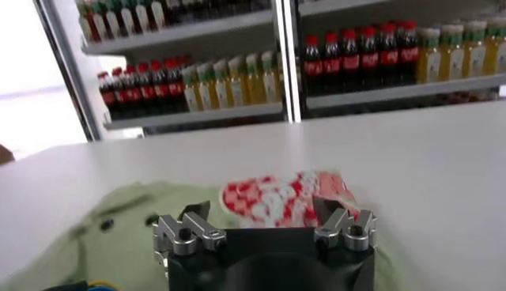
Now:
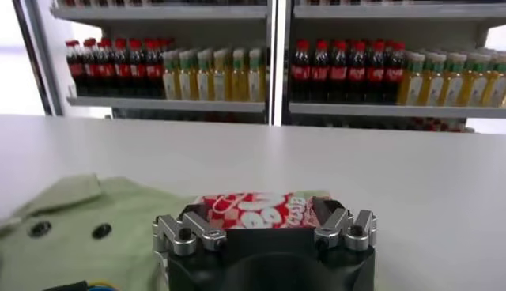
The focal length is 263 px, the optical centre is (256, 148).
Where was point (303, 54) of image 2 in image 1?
[314, 50]
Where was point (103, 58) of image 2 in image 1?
[130, 83]
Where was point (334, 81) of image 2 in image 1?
[348, 71]
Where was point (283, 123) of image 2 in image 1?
[302, 118]
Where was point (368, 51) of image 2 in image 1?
[379, 35]
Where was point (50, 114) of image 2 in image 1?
[91, 140]
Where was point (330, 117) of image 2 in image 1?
[350, 106]
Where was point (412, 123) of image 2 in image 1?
[437, 100]
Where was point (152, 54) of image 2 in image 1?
[173, 73]
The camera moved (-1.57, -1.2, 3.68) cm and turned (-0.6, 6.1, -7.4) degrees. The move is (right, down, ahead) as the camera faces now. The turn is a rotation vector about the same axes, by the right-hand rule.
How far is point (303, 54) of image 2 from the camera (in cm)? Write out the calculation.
Match in image 1: (314, 50)
Lens distortion: small
Without the rotation = (314, 50) rotated by (0.6, -6.1, 7.4) degrees = (297, 55)
Disparity in x = 297 - 303 = -6 px, too small to triangulate
Depth ≈ 100.5 cm
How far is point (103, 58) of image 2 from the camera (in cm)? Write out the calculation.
Match in image 1: (130, 83)
Lens distortion: small
Without the rotation = (130, 83) rotated by (0.6, -6.1, 7.4) degrees = (104, 58)
Disparity in x = 104 - 103 = 1 px, too small to triangulate
Depth ≈ 109.6 cm
